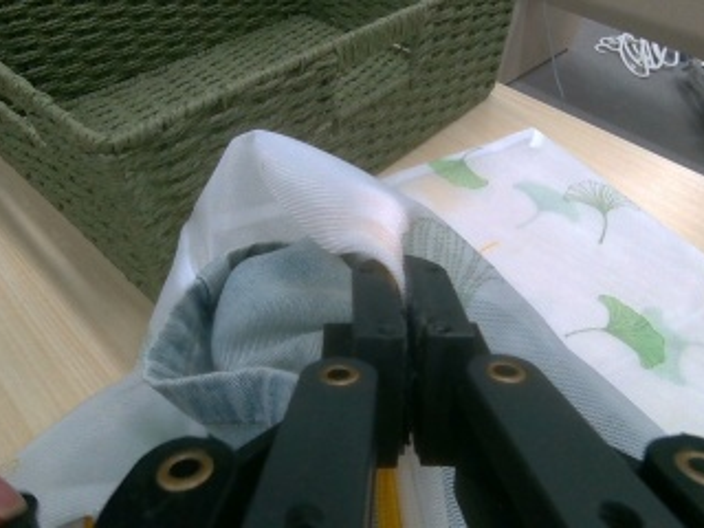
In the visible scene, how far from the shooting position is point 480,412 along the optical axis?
0.064 metres

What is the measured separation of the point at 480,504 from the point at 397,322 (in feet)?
0.099

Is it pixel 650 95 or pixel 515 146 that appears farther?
pixel 650 95

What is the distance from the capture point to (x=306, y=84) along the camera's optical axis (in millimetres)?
269

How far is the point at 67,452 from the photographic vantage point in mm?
224

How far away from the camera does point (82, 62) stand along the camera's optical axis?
40.6cm

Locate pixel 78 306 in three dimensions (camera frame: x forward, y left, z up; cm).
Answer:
(28.9, 16.7, -2.6)

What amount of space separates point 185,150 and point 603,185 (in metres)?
0.326

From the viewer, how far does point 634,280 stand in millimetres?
324

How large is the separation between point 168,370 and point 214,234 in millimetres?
49

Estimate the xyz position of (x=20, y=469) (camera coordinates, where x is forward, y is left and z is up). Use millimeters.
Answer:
(222, 155, -96)

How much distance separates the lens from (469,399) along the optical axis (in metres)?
0.068

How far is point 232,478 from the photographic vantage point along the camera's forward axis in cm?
5.5

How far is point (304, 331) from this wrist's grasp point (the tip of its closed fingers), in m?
0.037

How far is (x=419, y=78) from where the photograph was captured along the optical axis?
1.167ft

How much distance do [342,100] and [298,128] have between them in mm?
42

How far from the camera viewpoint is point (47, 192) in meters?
0.333

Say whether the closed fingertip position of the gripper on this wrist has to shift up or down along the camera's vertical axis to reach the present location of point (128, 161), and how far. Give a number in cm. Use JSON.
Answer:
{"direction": "up", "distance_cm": 5.2}

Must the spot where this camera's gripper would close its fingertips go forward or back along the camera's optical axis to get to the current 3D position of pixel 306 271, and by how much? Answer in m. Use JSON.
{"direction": "forward", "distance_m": 0.030}

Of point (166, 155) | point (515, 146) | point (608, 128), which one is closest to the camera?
point (166, 155)

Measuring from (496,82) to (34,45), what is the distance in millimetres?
400

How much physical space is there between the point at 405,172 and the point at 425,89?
66mm

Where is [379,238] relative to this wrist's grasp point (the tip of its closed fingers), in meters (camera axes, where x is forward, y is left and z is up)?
(0.009, 0.002, 0.013)

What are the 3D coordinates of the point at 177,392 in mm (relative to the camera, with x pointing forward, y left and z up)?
(127, 46, -34)

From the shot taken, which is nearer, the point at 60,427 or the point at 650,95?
the point at 60,427

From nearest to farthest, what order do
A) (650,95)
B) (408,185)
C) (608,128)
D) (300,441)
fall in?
(300,441)
(408,185)
(608,128)
(650,95)

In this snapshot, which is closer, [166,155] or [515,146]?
[166,155]
